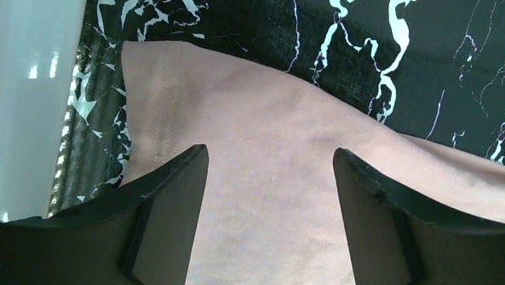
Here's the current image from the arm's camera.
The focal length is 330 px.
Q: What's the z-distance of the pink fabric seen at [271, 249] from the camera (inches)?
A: 8.9
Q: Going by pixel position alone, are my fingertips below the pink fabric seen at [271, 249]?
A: no
